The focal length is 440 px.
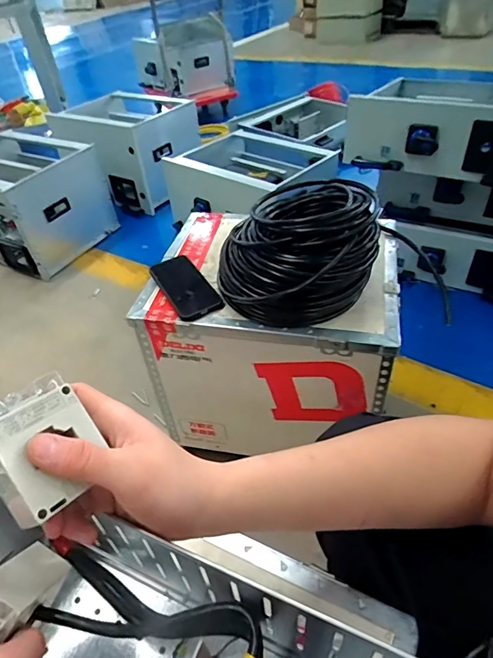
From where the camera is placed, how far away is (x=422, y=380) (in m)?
1.186

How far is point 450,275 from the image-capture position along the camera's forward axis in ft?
4.599

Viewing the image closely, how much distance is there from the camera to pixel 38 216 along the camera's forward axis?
161.1 cm

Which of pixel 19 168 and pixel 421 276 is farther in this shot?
pixel 19 168

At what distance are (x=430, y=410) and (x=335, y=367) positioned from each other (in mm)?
542

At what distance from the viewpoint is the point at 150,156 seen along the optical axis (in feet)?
6.006

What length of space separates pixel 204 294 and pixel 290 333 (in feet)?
0.560

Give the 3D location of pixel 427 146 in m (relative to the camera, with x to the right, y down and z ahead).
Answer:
(0.492, -0.495, 1.200)

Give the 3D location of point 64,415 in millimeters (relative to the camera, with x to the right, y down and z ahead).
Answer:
(-121, 57, 293)

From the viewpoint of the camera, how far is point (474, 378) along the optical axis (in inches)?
46.28

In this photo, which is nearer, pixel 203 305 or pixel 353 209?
pixel 353 209

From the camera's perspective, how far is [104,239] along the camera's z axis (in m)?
1.858

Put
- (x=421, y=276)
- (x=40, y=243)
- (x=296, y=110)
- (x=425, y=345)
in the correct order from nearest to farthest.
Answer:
1. (x=425, y=345)
2. (x=421, y=276)
3. (x=40, y=243)
4. (x=296, y=110)

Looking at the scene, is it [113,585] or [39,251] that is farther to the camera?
[39,251]

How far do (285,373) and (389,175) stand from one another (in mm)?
838

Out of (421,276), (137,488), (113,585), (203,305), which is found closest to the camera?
(137,488)

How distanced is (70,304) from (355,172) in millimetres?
1126

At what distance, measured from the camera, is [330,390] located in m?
0.767

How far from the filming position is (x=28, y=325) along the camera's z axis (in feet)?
4.836

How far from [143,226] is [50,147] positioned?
521 mm

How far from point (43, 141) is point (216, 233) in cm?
138.3

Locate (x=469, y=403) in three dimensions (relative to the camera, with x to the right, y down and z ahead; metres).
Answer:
(0.574, 0.190, 1.137)

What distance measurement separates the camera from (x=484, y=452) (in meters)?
0.377
